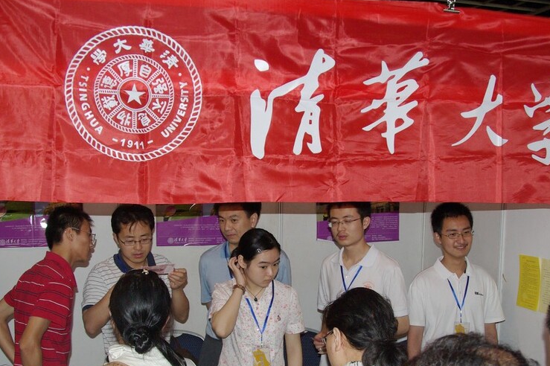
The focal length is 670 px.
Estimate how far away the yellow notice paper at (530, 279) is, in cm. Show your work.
Edges: (530, 255), (527, 309)
True size ≈ 27.5 cm
Apparent size = sqrt((530 - 527)^2 + (309 - 255)^2) = 54 px
Depth = focal length * true size / apparent size = 670 * 27.5 / 54 = 341.2 cm
